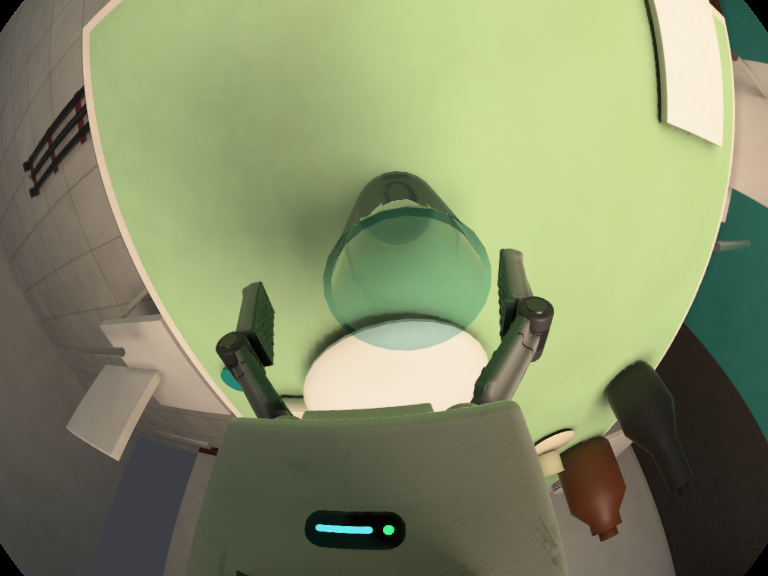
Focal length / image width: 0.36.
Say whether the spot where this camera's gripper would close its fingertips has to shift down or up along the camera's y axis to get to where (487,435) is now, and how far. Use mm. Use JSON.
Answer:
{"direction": "down", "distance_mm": 35}

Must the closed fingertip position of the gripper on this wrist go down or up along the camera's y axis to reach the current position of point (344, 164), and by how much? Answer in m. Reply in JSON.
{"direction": "up", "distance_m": 0.105}

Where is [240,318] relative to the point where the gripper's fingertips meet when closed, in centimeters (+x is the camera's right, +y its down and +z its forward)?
(-6.9, 1.9, -3.2)

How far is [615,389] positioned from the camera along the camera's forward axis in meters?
0.403

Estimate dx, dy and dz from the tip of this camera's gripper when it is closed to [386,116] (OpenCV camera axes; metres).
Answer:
(0.005, -0.140, 0.044)

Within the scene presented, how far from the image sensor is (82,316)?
1339 millimetres

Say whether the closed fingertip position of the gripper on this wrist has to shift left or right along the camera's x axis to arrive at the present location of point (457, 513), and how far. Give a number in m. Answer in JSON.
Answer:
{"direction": "right", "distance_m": 0.016}

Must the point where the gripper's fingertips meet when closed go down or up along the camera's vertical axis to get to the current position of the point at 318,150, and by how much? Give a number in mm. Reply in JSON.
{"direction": "up", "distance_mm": 116}

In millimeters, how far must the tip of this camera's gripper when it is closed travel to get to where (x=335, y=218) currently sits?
121

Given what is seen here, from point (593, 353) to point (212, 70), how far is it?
63.5 centimetres

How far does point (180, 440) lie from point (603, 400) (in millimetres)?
1484

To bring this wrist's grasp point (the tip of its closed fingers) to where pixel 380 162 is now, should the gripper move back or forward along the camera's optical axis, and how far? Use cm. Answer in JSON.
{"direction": "forward", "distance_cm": 6.7}

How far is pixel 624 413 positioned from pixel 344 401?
1.755 ft

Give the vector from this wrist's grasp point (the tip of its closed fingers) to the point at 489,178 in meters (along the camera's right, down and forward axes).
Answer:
(0.100, -0.098, 0.072)

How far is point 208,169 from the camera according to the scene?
0.219 metres

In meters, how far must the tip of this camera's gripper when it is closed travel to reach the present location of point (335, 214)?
0.121

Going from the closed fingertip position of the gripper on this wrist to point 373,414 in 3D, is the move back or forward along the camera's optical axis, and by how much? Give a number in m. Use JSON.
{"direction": "back", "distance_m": 0.093}

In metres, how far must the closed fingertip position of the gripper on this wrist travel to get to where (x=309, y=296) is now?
0.165

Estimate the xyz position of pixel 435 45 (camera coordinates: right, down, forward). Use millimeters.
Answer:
(43, -201, 166)

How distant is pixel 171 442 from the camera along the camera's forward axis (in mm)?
2518
